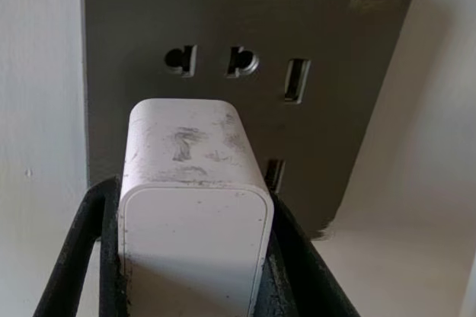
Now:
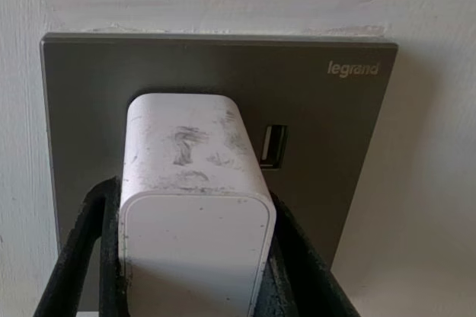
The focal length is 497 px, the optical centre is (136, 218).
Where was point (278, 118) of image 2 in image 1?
[299, 53]
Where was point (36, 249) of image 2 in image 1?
[63, 183]
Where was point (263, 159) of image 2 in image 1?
[284, 93]
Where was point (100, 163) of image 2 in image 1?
[131, 98]
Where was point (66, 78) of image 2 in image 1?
[103, 9]
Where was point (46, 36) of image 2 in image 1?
out of view
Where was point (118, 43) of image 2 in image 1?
out of view
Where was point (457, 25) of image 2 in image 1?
out of view
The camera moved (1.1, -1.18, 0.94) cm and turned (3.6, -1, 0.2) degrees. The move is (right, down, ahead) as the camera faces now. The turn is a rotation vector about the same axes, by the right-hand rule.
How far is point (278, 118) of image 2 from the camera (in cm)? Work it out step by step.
Same point in image 1: (299, 53)
Lens distortion: small
With the camera's turn undone = (299, 53) rotated by (-3.6, 1, -0.2) degrees = (305, 86)
Parallax in y = 86 - 118 = -32 px
Pixels from centre = 86 - 218 = -132 px
Depth = (focal length · move down - pixels from centre · move ahead) / parallax = (497 · (-1.18) - (-132) · 0.94) / (-32) = (-586.46 - (-124.08)) / (-32) = -462.38 / (-32) = 14.4 cm
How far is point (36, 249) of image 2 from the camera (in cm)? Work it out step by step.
Same point in image 1: (63, 183)
Lens distortion: small
With the camera's turn undone = (63, 183) rotated by (-3.6, 1, -0.2) degrees = (72, 215)
Parallax in x = 72 - 36 = 36 px
Pixels from centre = 72 - 136 = -64 px
Depth = (focal length · move right - pixels from centre · move ahead) / parallax = (497 · 1.1 - (-64) · 0.94) / 36 = (546.7 - (-60.16)) / 36 = 606.86 / 36 = 16.9 cm
